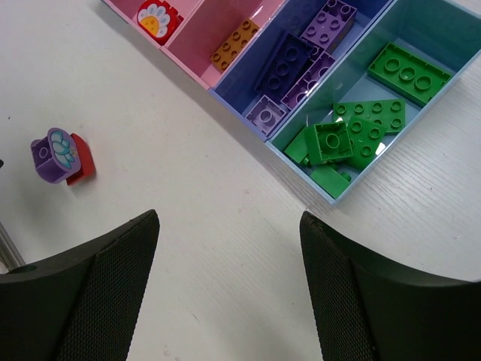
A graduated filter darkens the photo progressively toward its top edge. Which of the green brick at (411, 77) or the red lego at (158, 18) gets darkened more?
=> the red lego
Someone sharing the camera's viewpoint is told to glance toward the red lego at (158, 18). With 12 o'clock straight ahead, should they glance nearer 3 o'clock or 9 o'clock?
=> 9 o'clock
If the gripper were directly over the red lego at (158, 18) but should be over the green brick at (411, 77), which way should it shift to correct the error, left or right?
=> right
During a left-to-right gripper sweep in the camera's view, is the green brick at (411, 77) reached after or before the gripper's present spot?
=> after
